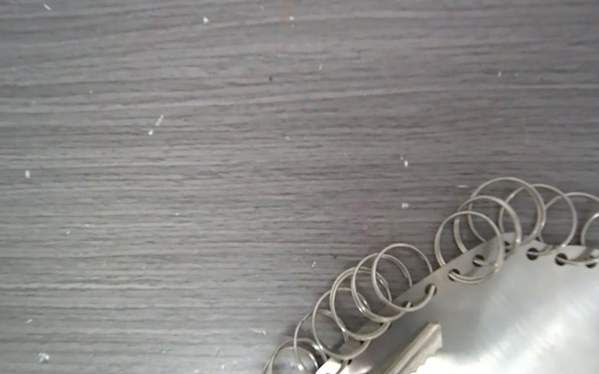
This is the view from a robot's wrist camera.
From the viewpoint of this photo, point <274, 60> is 14 cm away.
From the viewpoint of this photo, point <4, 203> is 16 cm away.
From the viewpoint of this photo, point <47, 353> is 15 cm away.
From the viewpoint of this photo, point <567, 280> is 11 cm away.
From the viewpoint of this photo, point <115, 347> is 15 cm away.
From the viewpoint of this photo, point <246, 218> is 14 cm away.
